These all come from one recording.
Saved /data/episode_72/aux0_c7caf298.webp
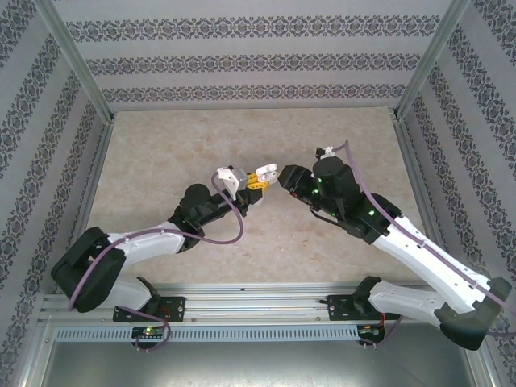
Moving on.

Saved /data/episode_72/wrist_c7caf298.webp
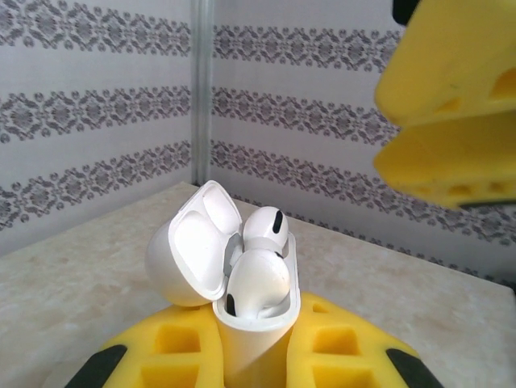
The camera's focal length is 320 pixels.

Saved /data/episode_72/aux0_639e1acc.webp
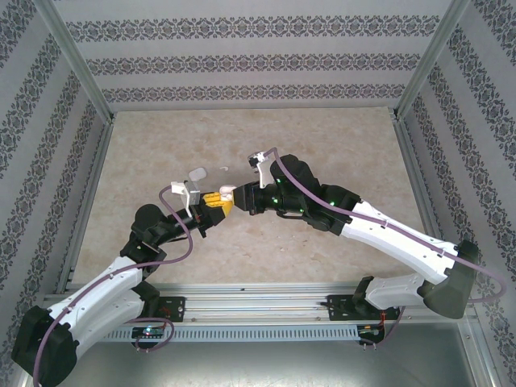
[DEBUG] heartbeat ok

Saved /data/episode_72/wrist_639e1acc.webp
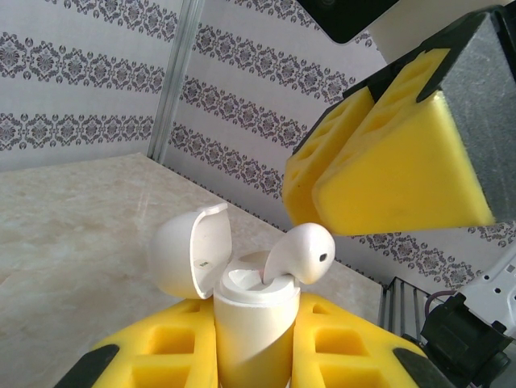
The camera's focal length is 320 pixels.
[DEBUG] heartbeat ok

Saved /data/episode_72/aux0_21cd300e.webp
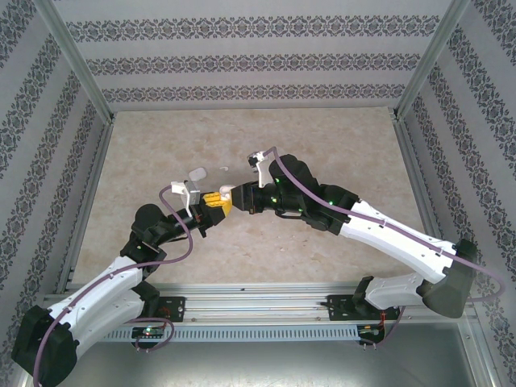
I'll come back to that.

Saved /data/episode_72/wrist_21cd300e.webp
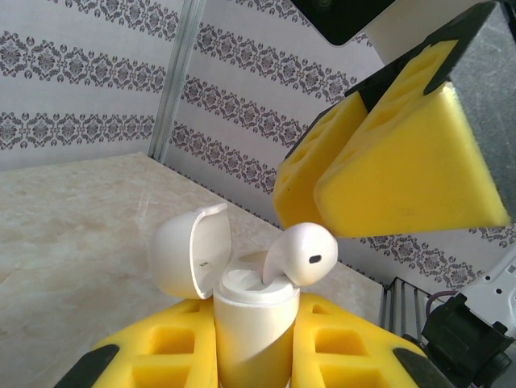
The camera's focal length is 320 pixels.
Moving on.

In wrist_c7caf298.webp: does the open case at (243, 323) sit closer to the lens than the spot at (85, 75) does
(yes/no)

yes

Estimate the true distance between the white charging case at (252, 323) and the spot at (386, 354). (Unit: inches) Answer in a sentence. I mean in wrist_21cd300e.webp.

The segment joining the white charging case at (252, 323) and the spot at (386, 354) has a length of 1 in.

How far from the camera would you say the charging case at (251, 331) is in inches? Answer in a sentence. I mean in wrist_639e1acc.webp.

In camera coordinates, the charging case at (251, 331) has a depth of 3 in.

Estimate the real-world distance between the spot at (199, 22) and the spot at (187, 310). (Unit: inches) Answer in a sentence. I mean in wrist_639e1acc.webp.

A straight line from the spot at (199, 22) to the spot at (187, 310) would be 35 in long.

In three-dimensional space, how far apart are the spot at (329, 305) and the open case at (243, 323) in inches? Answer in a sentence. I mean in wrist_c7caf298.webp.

The distance of the spot at (329, 305) from the open case at (243, 323) is about 1 in.

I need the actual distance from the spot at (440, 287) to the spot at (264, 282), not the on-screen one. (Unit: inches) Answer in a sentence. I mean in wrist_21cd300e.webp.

From the spot at (440, 287) to the spot at (264, 282) it is 30 in.

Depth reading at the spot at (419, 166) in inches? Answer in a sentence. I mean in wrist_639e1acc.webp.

In camera coordinates, the spot at (419, 166) has a depth of 3 in.

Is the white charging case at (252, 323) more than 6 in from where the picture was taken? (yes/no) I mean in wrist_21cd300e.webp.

no

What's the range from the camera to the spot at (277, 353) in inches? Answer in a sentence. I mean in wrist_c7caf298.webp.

Measured from the camera, the spot at (277, 353) is 3 in away.

